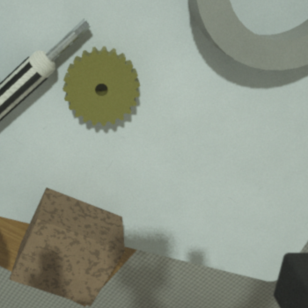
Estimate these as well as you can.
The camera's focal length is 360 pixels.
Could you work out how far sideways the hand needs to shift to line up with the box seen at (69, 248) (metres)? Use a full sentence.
The lateral move that lines the hand up with the box seen at (69, 248) is 0.027 metres left.
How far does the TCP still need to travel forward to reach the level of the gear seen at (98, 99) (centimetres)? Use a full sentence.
Moving straight along its axis, the tool tip reaches the level of the gear seen at (98, 99) after 16.3 centimetres.
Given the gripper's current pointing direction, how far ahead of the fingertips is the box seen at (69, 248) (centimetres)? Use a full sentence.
The approach-axis offset between the TCP and the box seen at (69, 248) is 13.4 centimetres.
